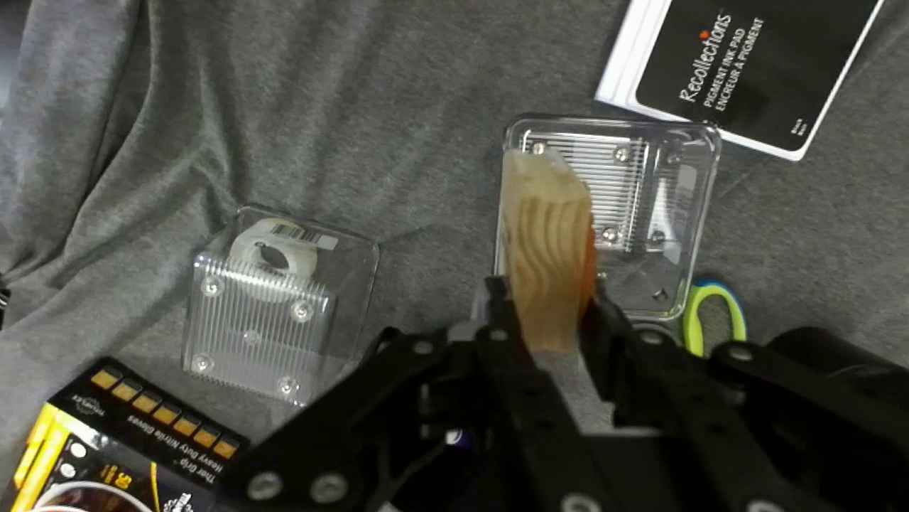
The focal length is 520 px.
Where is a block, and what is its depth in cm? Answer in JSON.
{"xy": [550, 248], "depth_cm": 15.3}
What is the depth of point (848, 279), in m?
0.34
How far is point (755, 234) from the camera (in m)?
0.34
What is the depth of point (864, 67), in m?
0.30
